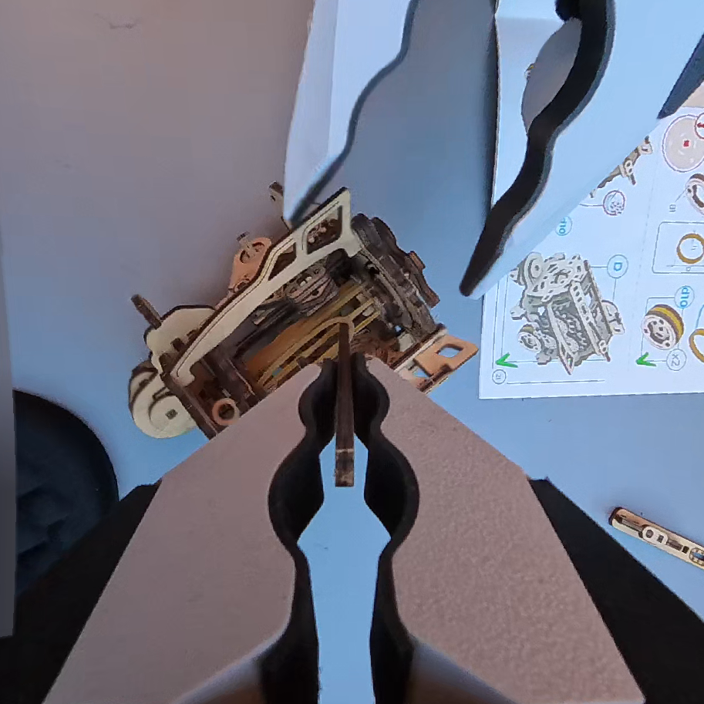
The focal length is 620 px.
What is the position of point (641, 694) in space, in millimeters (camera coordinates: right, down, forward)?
(31, 37, 62)

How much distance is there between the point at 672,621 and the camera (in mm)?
70

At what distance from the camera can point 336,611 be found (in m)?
0.271

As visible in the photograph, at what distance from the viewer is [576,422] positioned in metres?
0.283

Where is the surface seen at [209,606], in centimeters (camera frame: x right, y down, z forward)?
(-1.7, 3.1, 7.2)

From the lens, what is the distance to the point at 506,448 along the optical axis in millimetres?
278

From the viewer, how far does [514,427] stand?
278mm

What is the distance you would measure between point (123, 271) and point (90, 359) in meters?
0.037

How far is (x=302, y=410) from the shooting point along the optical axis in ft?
0.368

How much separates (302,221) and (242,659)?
138 millimetres

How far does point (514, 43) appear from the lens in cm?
25.8

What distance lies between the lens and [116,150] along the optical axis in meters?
0.240

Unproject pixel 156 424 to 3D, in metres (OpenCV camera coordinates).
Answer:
(-0.067, 0.026, 0.210)

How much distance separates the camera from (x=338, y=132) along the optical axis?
0.155 m
